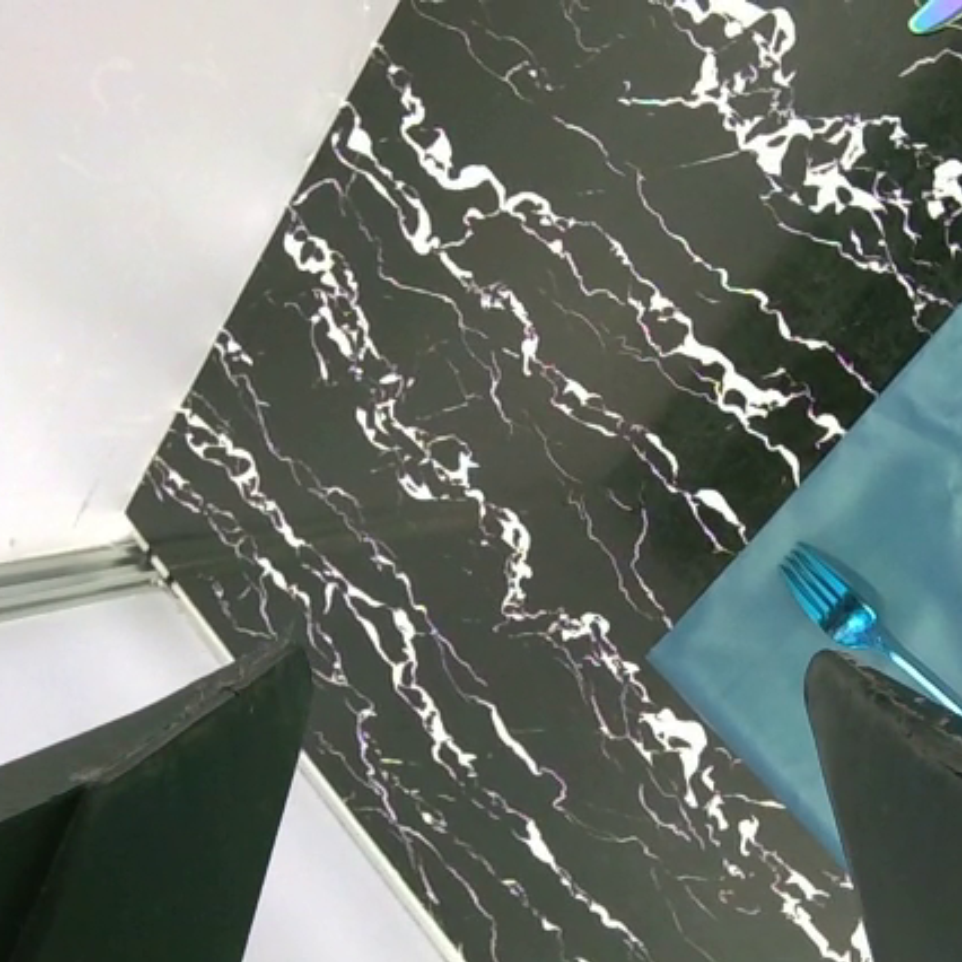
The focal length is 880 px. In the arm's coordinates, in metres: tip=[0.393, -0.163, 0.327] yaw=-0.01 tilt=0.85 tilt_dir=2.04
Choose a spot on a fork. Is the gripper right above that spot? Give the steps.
Fork: pixel (832, 604)
Where the gripper would land: (862, 520)
Offset right in the picture ≈ -0.011 m
Offset up in the picture ≈ -0.040 m
Picture right, in the arm's axes = (cos(yaw), sin(yaw)) = (cos(-0.01), sin(-0.01)) = (1.000, -0.010)
Picture up, in the arm's axes = (-sin(yaw), cos(yaw)) = (0.010, 1.000)
Move = offset right × picture right + offset up × picture up = -0.011 × (1.000, -0.010) + (-0.040) × (0.010, 1.000) = (-0.011, -0.040) m
New position = tip + move = (0.393, -0.163) + (-0.011, -0.040) = (0.382, -0.203) m
Distance to move = √((-0.011)² + (-0.040)²) = 0.041 m
Lined up (within 0.02 m)? 0.041 ≥ 0.02, so no
